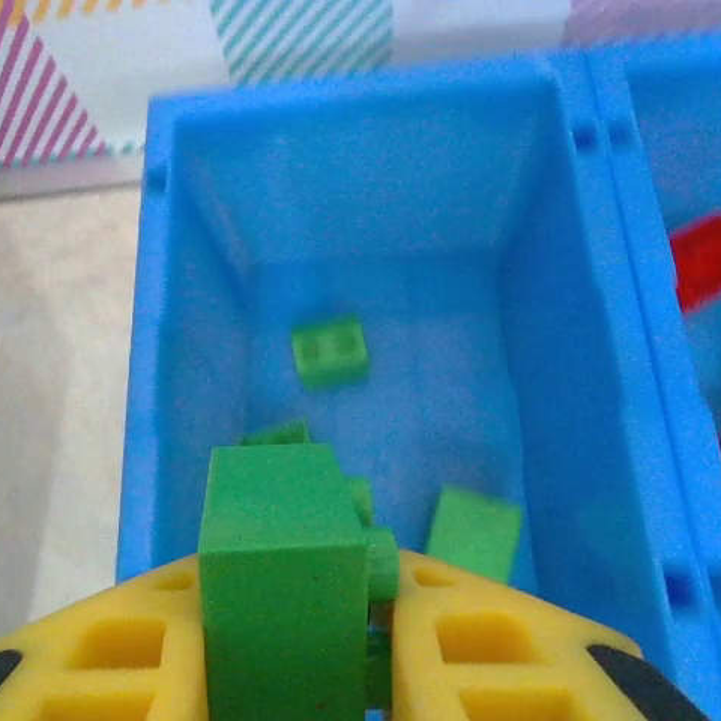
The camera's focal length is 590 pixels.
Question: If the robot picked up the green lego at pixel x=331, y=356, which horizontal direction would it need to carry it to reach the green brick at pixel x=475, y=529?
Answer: right

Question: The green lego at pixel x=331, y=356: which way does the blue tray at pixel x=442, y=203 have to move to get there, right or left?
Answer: left

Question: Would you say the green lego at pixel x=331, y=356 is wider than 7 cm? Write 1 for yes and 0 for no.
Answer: 0

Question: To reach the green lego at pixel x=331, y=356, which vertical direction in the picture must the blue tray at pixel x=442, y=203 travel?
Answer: down

